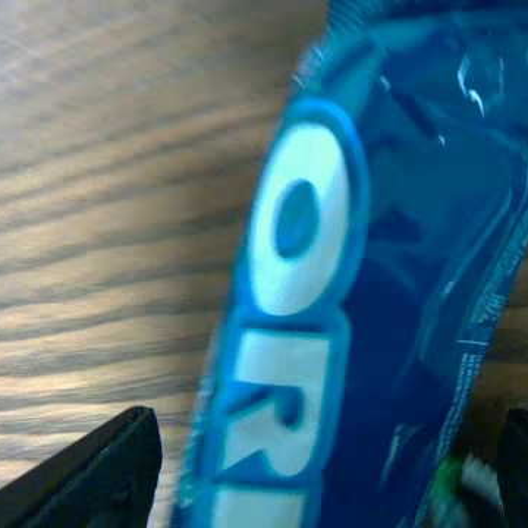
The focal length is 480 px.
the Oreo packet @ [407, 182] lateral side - Right.
